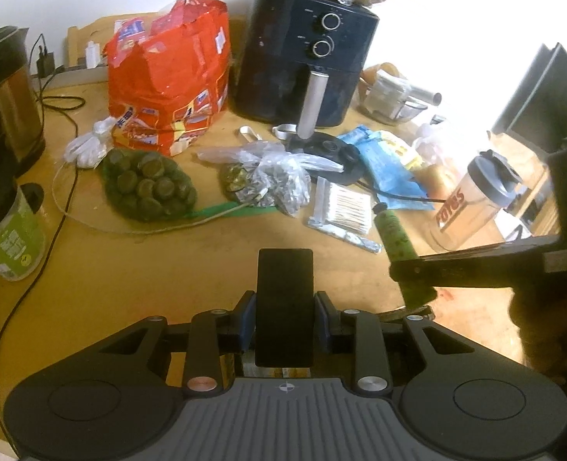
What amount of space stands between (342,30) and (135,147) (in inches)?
15.62

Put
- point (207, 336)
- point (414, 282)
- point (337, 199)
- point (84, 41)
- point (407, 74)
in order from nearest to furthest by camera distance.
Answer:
point (207, 336)
point (414, 282)
point (337, 199)
point (84, 41)
point (407, 74)

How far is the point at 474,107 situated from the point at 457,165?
2.311 feet

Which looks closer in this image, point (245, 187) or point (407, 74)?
point (245, 187)

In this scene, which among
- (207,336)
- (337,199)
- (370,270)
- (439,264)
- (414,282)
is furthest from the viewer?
(337,199)

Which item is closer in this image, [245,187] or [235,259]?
[235,259]

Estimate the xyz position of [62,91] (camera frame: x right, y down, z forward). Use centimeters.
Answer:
(-55.8, -35.1, 50.4)

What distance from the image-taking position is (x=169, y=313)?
0.296 m

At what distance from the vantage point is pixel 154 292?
306 millimetres

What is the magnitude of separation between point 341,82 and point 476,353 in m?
0.552

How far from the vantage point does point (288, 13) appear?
1.234 feet

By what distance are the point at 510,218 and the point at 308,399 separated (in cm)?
92.5

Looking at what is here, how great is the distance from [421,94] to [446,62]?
46.3 centimetres

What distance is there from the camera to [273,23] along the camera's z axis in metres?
0.397

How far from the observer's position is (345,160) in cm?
50.2

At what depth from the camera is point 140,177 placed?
1.152ft

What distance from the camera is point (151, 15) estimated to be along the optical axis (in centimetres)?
56.1

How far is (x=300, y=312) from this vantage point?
13.0 cm

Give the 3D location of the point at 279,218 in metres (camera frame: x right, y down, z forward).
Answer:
(-0.006, -0.017, 0.414)

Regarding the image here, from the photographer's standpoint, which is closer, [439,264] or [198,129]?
[439,264]

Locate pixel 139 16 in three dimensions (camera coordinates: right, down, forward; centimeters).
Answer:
(-39.3, -58.2, 54.8)

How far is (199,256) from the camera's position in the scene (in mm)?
347

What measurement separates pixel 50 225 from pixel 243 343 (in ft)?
1.270
